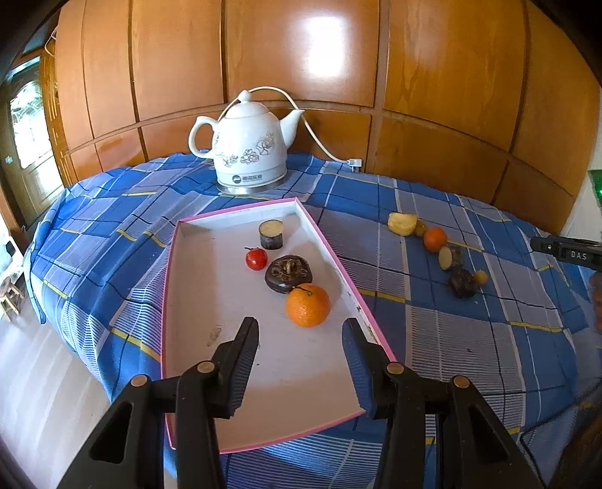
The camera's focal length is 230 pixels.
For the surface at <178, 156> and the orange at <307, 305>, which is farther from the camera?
the surface at <178, 156>

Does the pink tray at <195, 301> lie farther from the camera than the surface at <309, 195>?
no

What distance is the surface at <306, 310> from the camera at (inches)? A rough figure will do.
around 8 inches

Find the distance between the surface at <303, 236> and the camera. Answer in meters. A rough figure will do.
around 0.32 meters

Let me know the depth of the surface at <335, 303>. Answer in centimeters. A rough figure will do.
around 24 centimeters

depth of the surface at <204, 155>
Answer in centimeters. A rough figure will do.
around 41 centimeters

